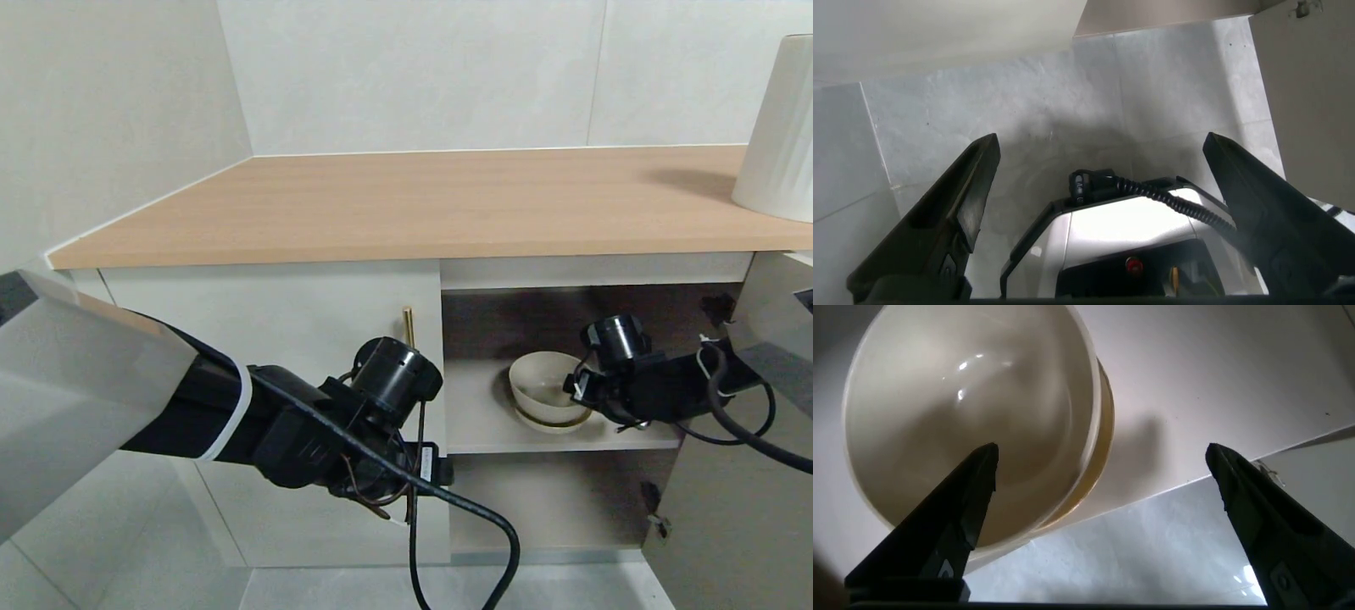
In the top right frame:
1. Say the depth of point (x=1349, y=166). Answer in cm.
48.0 centimetres
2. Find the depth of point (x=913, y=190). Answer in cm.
64.4 centimetres
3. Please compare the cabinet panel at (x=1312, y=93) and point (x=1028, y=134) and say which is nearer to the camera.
the cabinet panel at (x=1312, y=93)
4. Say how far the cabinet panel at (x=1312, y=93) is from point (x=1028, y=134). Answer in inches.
22.4 inches
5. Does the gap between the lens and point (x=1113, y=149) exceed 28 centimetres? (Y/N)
Y
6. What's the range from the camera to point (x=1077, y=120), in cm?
66.6 centimetres
